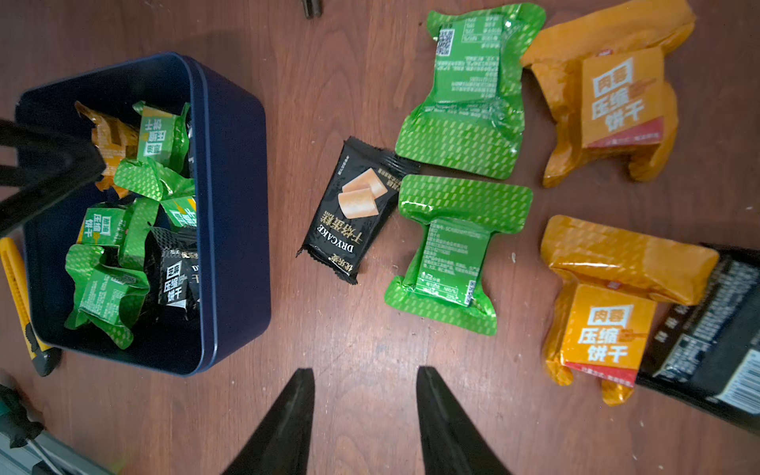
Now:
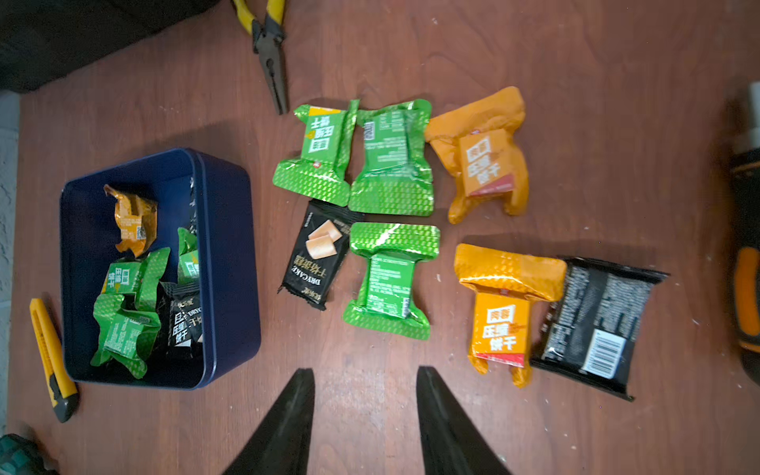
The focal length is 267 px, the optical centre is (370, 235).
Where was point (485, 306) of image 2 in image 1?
[587, 302]
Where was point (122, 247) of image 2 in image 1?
[102, 185]
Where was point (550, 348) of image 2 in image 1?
[671, 365]
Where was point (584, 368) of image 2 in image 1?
[719, 397]
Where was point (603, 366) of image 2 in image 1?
[751, 398]
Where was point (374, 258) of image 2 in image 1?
[433, 224]
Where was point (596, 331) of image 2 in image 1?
[751, 352]
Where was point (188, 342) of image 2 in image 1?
[183, 302]
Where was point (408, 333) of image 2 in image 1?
[468, 325]
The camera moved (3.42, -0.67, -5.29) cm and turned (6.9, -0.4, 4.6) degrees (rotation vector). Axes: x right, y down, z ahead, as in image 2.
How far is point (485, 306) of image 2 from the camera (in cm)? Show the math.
In image 1: (587, 302)
Lens distortion: small
Corrected for the turn = (587, 302) rotated by (-6.9, 0.4, -4.6) degrees = (604, 319)
Disparity in x = 604 - 485 = 119 px
Pixels from centre = 604 - 370 = 234 px
Depth = (focal length * move right - pixels from centre * move ahead) / disparity = (267 * 3.42 - 234 * (-5.29)) / 119 = (913.14 - (-1237.86)) / 119 = 2151 / 119 = 18.1 cm
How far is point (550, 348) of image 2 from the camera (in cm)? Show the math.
In image 1: (671, 365)
Lens distortion: small, but non-square pixels can throw off triangulation
Depth by eye ≈ 17.2 cm
